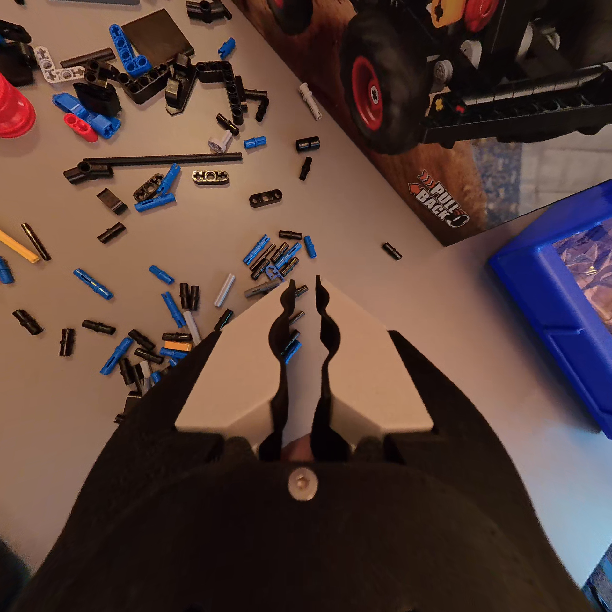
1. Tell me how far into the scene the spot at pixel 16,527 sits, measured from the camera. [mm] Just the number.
142
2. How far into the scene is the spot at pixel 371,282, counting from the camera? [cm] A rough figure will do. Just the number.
19
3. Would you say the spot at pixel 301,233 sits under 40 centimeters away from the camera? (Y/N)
Y.
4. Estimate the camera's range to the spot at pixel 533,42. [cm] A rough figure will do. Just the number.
10
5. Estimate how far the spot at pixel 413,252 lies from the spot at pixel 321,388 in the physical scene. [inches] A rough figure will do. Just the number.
5
